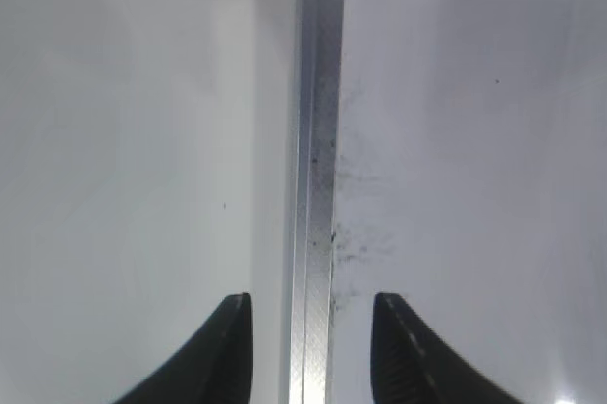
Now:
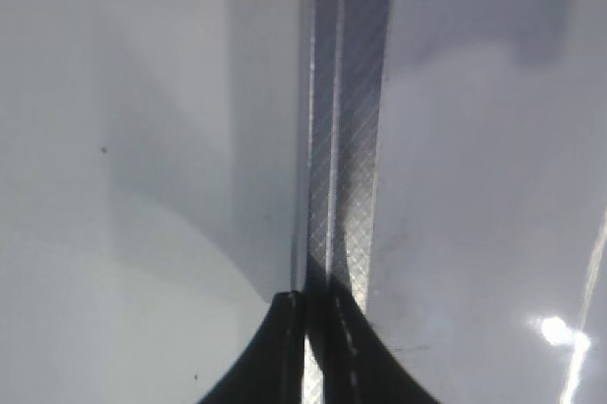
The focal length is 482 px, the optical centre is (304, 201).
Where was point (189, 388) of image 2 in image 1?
[227, 221]
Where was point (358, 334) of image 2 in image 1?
on the gripper
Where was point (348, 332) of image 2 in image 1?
on the gripper
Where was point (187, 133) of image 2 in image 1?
[237, 40]
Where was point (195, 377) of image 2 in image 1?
[232, 212]
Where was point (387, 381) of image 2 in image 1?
on the gripper
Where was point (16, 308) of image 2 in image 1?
[124, 150]
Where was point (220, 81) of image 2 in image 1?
[258, 10]
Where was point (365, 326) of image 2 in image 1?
on the gripper
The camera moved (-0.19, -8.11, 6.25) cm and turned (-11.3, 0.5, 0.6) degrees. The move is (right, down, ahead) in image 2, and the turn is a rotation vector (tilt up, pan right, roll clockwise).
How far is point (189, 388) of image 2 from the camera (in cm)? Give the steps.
Match in image 1: (227, 221)
Lens distortion: small
With the camera's turn undone = (227, 221) rotated by (11.3, -0.5, -0.6) degrees = (221, 126)
Shift in y = 126 - 388 = -262 px
Pixels from centre = 126 - 201 = -75 px
Depth = (focal length * move down - pixels from centre * move ahead) / shift = (482 * (-8.11) - (-75) * 6.25) / (-262) = (-3909.02 - (-468.75)) / (-262) = -3440.27 / (-262) = 13.1 cm
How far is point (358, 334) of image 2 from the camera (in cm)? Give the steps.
Match in image 1: it moves with the camera, so can't triangulate
Estimated depth ≈ 9.5 cm
